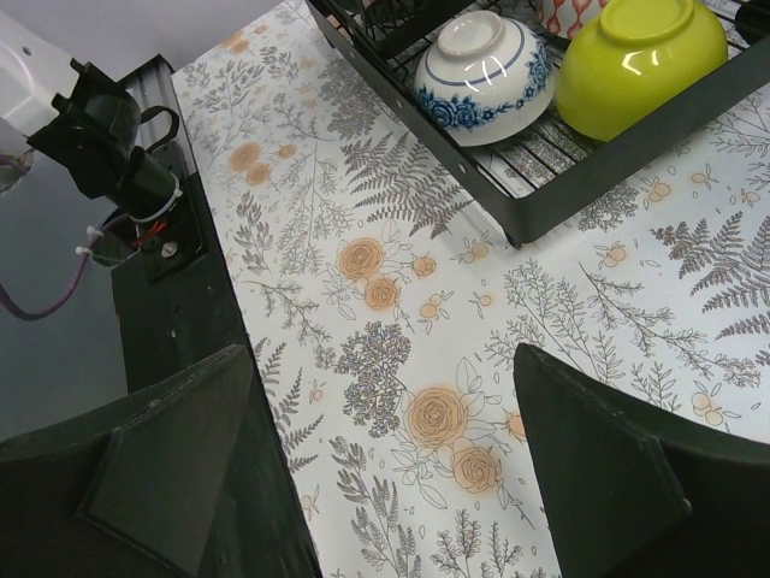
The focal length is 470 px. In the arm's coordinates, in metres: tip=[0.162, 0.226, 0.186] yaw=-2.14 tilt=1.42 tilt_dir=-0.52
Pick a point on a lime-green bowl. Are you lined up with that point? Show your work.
Lime-green bowl: pixel (638, 54)
Spot straight below the gripper: (477, 462)
Offset right in the picture ~ 0.137 m
Offset up in the picture ~ 0.220 m
Picture right, in the arm's axes = (cos(yaw), sin(yaw)) = (cos(-2.14), sin(-2.14)) = (-0.539, -0.842)
Picture up, in the arm's axes = (-sin(yaw), cos(yaw)) = (0.842, -0.539)
Move = offset right * picture right + offset up * picture up = 0.137 * (-0.539, -0.842) + 0.220 * (0.842, -0.539) = (0.111, -0.234) m
New position = tip + move = (0.162, 0.226) + (0.111, -0.234) = (0.273, -0.008) m
Length of the move = sqrt(0.111**2 + (-0.234)**2) = 0.259 m
Lined up (within 0.02 m)? 0.259 >= 0.02, so no
